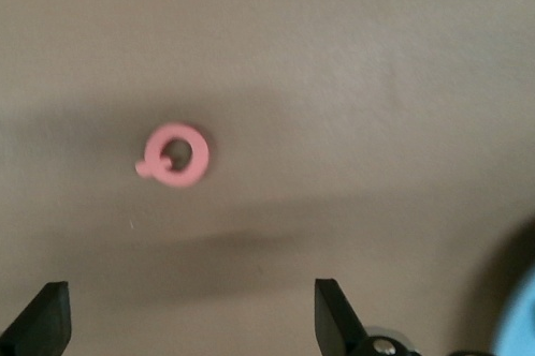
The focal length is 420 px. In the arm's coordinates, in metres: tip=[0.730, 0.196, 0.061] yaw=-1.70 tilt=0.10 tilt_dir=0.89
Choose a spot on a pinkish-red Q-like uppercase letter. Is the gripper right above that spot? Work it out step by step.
Pinkish-red Q-like uppercase letter: pixel (176, 157)
Going straight down, the gripper lands at: (208, 238)
Gap right in the picture ≈ -0.016 m
Gap up in the picture ≈ 0.045 m
Picture right, in the arm's axes = (cos(yaw), sin(yaw)) = (cos(-1.70), sin(-1.70)) = (-0.129, -0.992)
Picture up, in the arm's axes = (-sin(yaw), cos(yaw)) = (0.992, -0.129)
Move = gap right * picture right + gap up * picture up = -0.016 * (-0.129, -0.992) + 0.045 * (0.992, -0.129) = (0.047, 0.010) m
New position = tip + move = (0.730, 0.196) + (0.047, 0.010) = (0.777, 0.206) m
Distance to move = sqrt(0.047^2 + 0.010^2) = 0.048 m
Lined up (within 0.02 m)? 0.048 >= 0.02, so no
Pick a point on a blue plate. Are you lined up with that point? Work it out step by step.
Blue plate: pixel (531, 312)
Going straight down, the gripper lands at: (208, 238)
Gap right in the picture ≈ 0.167 m
Gap up in the picture ≈ -0.036 m
Picture right, in the arm's axes = (cos(yaw), sin(yaw)) = (cos(-1.70), sin(-1.70)) = (-0.129, -0.992)
Picture up, in the arm's axes = (-sin(yaw), cos(yaw)) = (0.992, -0.129)
Move = gap right * picture right + gap up * picture up = 0.167 * (-0.129, -0.992) + (-0.036) * (0.992, -0.129) = (-0.057, -0.161) m
New position = tip + move = (0.730, 0.196) + (-0.057, -0.161) = (0.673, 0.035) m
Distance to move = sqrt((-0.057)^2 + (-0.161)^2) = 0.171 m
Lined up (within 0.02 m)? 0.171 >= 0.02, so no
